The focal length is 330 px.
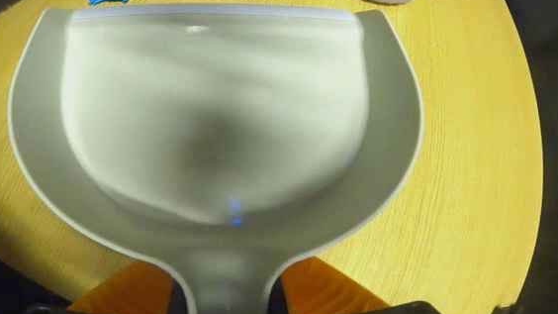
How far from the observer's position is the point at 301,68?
0.163 m

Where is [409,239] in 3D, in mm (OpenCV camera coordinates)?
(106, 78, 235)

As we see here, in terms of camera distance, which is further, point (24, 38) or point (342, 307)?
point (24, 38)

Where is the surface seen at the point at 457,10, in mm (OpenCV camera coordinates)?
(254, -204, 337)

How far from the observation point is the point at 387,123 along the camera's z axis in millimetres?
155

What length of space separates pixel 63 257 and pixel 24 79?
147mm

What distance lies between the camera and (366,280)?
0.714 ft

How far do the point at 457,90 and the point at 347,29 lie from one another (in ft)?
0.644

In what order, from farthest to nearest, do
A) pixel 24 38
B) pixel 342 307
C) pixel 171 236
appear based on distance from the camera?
pixel 24 38 → pixel 171 236 → pixel 342 307

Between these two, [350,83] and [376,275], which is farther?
[376,275]

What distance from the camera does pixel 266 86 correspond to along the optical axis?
0.531ft

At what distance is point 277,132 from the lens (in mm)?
163

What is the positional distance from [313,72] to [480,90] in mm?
251

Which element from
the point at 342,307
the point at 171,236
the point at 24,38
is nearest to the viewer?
the point at 342,307

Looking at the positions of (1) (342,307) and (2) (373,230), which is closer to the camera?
(1) (342,307)

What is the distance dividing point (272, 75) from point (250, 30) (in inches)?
1.17

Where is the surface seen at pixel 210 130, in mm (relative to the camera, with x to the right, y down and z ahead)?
(-35, -15, 157)

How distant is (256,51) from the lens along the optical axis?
157 mm

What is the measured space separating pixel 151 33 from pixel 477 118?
31.3 cm

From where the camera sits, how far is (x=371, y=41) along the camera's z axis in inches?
6.41

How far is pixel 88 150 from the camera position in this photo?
0.140m

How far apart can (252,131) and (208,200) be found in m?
0.046

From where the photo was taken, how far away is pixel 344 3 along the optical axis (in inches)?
11.67
